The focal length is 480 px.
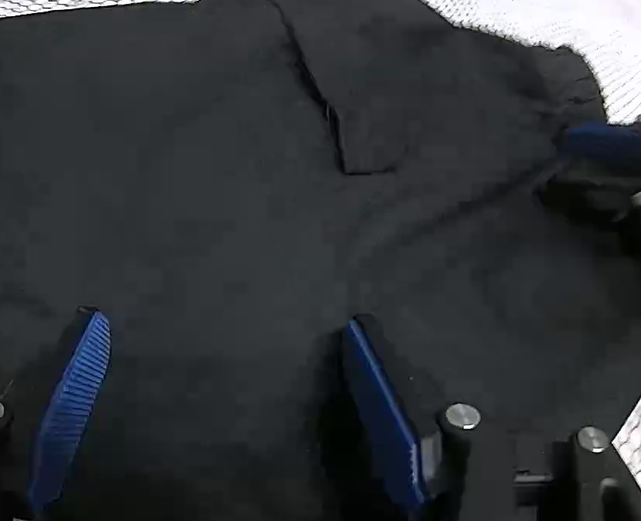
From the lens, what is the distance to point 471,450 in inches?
3.08

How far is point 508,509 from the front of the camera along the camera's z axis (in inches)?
2.56

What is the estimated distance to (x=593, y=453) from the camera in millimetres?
75

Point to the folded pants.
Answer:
[198, 177]

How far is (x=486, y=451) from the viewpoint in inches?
3.09

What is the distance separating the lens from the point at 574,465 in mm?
73
